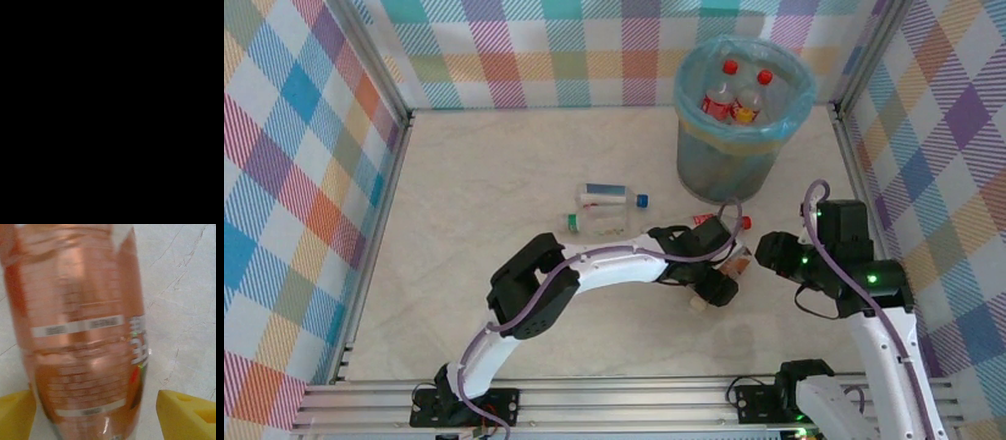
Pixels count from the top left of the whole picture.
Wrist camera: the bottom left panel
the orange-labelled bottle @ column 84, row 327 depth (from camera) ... 2 inches.
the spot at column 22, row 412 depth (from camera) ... 3 inches.
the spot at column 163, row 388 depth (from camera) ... 5 inches.
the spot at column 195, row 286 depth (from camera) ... 6 inches.
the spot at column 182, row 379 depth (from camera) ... 5 inches.
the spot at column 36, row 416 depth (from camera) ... 4 inches.
